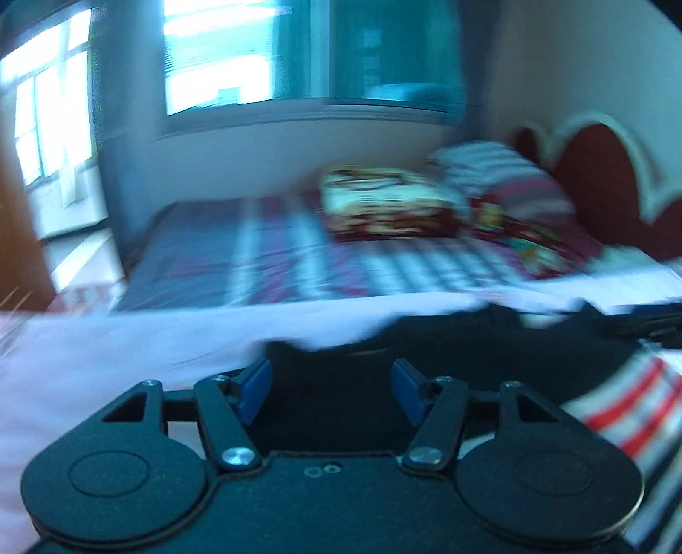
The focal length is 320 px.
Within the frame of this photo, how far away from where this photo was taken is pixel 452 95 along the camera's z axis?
59.36 inches

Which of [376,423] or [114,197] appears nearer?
[376,423]

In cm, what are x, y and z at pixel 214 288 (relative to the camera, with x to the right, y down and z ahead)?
(-33.3, -0.1, 85.4)

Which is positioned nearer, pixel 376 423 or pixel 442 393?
pixel 442 393

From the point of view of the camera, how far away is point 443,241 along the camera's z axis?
3.582 ft

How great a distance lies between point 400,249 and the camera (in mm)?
1030

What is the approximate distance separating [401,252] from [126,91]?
1478 millimetres

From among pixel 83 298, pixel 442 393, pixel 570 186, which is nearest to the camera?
pixel 442 393

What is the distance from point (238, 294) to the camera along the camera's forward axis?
0.829m

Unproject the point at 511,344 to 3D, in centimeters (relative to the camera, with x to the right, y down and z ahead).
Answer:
(15.6, 4.9, 24.1)

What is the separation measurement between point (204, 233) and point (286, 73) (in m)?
1.002

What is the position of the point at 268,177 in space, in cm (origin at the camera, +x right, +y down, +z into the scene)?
(-32.3, -56.7, 152.3)

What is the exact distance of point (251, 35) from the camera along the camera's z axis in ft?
4.126

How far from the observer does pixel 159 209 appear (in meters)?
1.461

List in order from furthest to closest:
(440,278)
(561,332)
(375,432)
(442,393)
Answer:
(440,278) > (561,332) > (375,432) > (442,393)

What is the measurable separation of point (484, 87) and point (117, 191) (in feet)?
6.773

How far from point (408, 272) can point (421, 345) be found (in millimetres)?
682

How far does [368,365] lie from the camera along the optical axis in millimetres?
235

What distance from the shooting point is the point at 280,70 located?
1392 millimetres

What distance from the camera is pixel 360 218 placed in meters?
1.063

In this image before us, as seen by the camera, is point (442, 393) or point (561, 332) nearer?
point (442, 393)

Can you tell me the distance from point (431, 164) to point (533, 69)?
98.8 cm

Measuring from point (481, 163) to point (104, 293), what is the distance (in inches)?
86.51
